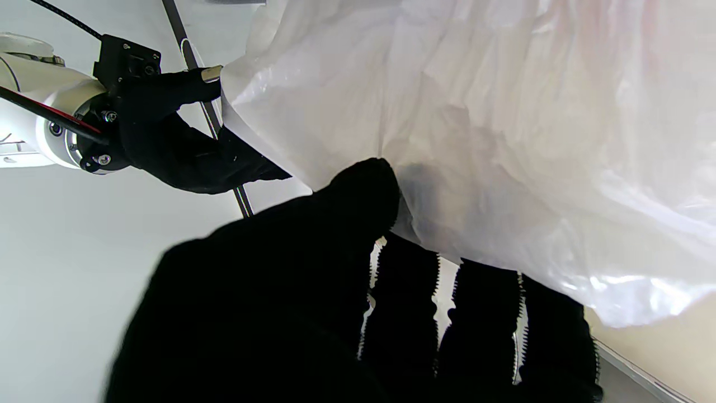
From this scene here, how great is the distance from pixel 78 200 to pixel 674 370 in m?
1.28

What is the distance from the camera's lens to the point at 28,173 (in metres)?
0.78

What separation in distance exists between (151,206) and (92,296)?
0.33 metres

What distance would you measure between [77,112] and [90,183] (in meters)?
0.87

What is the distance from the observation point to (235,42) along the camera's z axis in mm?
1122

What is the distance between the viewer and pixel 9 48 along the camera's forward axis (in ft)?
0.86

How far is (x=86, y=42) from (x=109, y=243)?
59.6cm

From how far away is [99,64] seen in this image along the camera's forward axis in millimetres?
240

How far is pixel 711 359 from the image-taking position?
0.898 ft

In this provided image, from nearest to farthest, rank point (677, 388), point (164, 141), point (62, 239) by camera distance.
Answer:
point (164, 141) → point (677, 388) → point (62, 239)

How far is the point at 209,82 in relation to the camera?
7.85 inches

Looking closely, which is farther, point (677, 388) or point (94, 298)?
point (94, 298)

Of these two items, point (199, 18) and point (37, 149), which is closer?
point (37, 149)

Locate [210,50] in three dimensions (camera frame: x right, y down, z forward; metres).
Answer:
(-0.542, -0.554, 1.088)

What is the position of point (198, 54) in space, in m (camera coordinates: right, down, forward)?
(-0.575, -0.532, 1.071)

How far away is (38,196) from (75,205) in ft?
0.26

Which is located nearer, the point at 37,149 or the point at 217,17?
the point at 37,149

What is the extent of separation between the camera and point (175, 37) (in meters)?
1.01

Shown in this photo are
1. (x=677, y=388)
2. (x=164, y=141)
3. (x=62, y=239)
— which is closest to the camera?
(x=164, y=141)

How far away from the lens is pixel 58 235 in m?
0.86

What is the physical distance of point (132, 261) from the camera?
3.335ft

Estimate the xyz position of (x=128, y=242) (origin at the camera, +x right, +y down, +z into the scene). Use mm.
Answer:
(-765, 120, 994)

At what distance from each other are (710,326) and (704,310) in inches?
0.62
